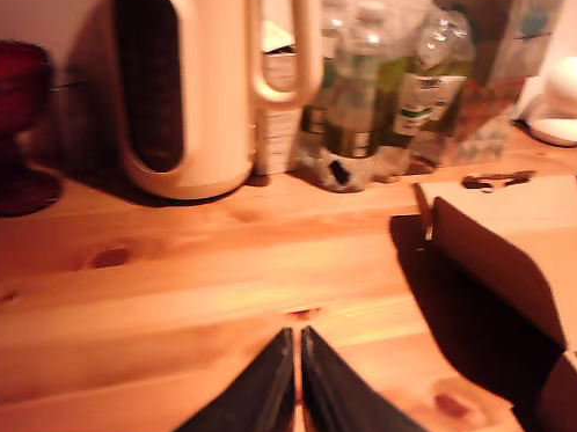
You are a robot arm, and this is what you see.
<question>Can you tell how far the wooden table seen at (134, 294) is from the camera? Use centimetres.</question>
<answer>approximately 45.4cm</answer>
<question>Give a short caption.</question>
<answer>A gripper reaches over a knotty wooden table with an open cardboard box, a pale handled appliance and plastic bottles.</answer>
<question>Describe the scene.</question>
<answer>A light wooden surface with visible knots fills most of the view, with an open cardboard box on the right and dark gripper fingers at the bottom. Along the back stand a pale appliance with a handle and a dark panel, some clear plastic bottles, and a red glass-like object at the left edge.</answer>
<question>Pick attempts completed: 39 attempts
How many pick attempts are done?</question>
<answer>39 pick attempts have been completed.</answer>
